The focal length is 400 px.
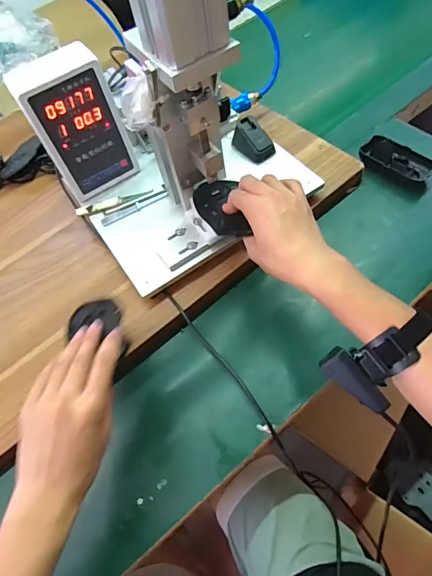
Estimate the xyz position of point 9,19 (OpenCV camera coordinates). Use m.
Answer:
(-0.434, -0.565, 0.832)

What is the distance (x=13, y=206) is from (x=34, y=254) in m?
0.118

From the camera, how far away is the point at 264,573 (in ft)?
1.626

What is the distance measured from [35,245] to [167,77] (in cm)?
38.6

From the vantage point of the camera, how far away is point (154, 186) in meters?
0.598

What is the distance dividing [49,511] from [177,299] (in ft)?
0.896

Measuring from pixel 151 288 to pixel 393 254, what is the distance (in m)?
0.326

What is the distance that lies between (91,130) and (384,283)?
43.8cm

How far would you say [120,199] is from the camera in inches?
23.20

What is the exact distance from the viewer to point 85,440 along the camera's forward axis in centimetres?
34.7

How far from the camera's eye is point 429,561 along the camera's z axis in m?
0.669

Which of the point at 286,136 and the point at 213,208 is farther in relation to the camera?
the point at 286,136

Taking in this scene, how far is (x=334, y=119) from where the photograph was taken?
692mm

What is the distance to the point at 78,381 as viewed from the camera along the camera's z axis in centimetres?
36.1

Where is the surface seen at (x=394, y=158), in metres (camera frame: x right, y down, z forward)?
(0.272, -0.198, 0.605)

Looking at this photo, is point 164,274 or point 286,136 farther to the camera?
point 286,136

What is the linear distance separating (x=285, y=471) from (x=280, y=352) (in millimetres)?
193

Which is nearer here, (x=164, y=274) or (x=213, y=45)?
(x=213, y=45)

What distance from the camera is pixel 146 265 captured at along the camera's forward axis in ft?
1.712

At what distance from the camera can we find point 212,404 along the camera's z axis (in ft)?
1.561

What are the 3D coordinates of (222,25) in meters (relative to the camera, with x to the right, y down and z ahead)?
(0.006, -0.223, 0.336)

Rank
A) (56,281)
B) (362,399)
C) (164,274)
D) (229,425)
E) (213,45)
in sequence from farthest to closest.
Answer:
(56,281)
(164,274)
(229,425)
(362,399)
(213,45)

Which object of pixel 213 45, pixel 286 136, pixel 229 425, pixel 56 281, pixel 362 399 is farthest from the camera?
pixel 286 136
